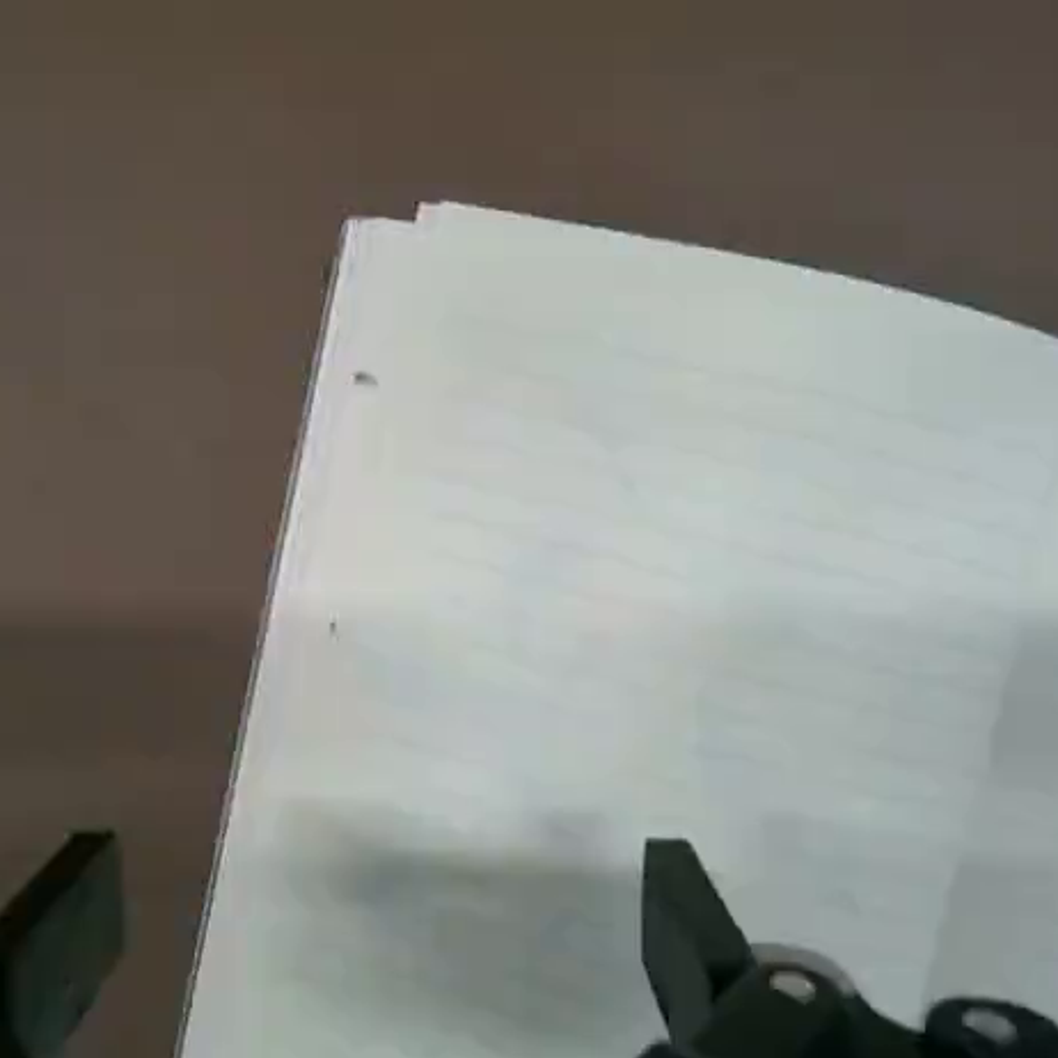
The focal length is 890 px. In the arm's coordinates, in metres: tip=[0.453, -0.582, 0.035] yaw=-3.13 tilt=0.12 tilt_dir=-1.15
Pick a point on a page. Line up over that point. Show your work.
Page: at (1054, 928)
Where the gripper would land: (405, 796)
Error right in the image ≈ 0.132 m
Error up in the image ≈ -0.024 m
Image right, in the arm's axes = (cos(yaw), sin(yaw)) = (cos(-3.13), sin(-3.13)) = (-1.000, -0.012)
Image up, in the arm's axes = (-sin(yaw), cos(yaw)) = (0.012, -1.000)
Move = error right × image right + error up × image up = 0.132 × (-1.000, -0.012) + (-0.024) × (0.012, -1.000) = (-0.132, 0.022) m
Target = tip + move = (0.453, -0.582) + (-0.132, 0.022) = (0.321, -0.560) m
Length of the move = √((-0.132)² + 0.022²) = 0.134 m
Lined up to begin with (within 0.02 m)? 0.134 ≥ 0.02, so no
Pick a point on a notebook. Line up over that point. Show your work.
Notebook: at (759, 559)
Where the gripper would land: (405, 796)
Error right in the image ≈ 0.074 m
Error up in the image ≈ 0.051 m
Image right, in the arm's axes = (cos(yaw), sin(yaw)) = (cos(-3.13), sin(-3.13)) = (-1.000, -0.012)
Image up, in the arm's axes = (-sin(yaw), cos(yaw)) = (0.012, -1.000)
Move = error right × image right + error up × image up = 0.074 × (-1.000, -0.012) + 0.051 × (0.012, -1.000) = (-0.073, -0.052) m
Target = tip + move = (0.453, -0.582) + (-0.073, -0.052) = (0.380, -0.634) m
Length of the move = √((-0.073)² + (-0.052)²) = 0.090 m
Lined up to begin with (within 0.02 m)? 0.090 ≥ 0.02, so no
